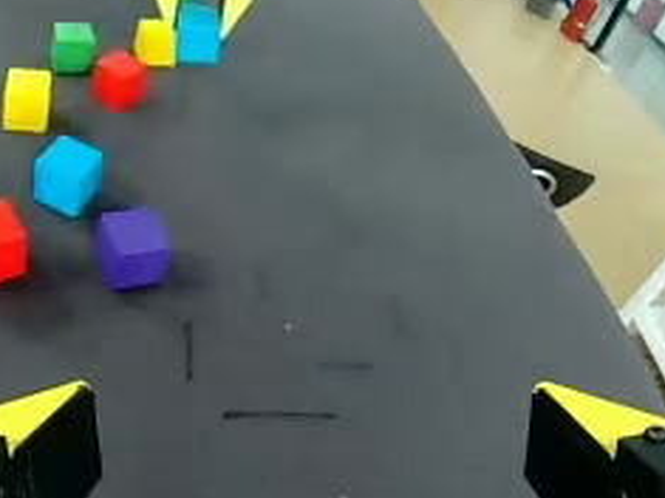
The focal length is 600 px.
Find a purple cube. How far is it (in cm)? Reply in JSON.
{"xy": [131, 239], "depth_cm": 28.7}
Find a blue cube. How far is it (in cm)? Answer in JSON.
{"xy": [69, 174], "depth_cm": 30.8}
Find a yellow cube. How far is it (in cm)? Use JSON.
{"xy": [29, 89], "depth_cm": 34.8}
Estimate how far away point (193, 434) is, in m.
0.248
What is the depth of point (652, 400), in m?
0.364
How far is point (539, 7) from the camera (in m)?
4.487
